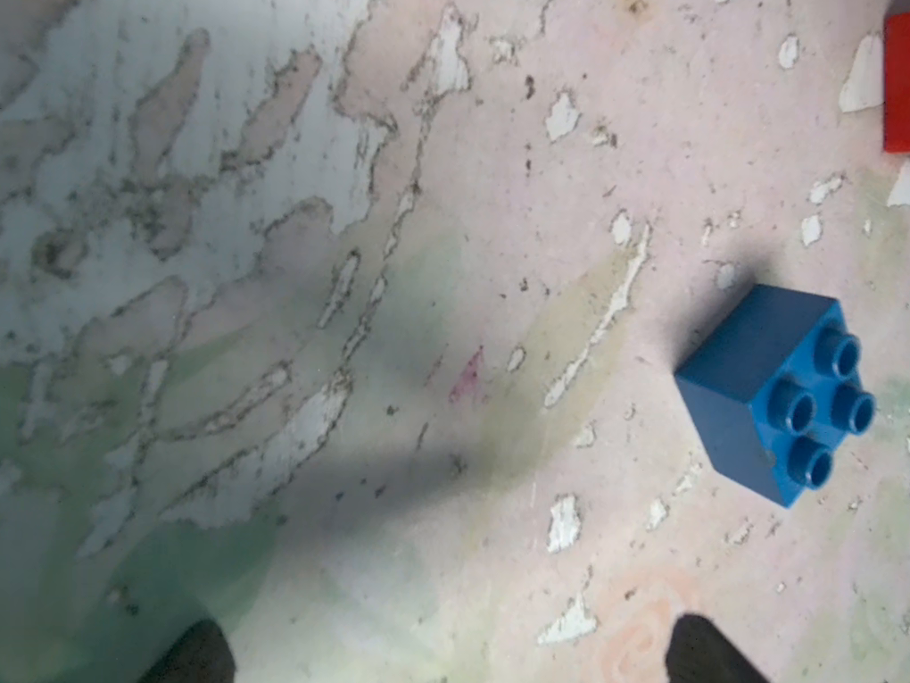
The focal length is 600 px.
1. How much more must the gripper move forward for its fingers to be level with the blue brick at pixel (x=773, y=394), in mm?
Only counting the approach direction, the blue brick at pixel (x=773, y=394) is forward of the fingertip plane by 36 mm.
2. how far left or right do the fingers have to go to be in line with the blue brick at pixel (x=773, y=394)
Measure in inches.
Measured left/right from the fingertips, the blue brick at pixel (x=773, y=394) sits 2.6 in right.
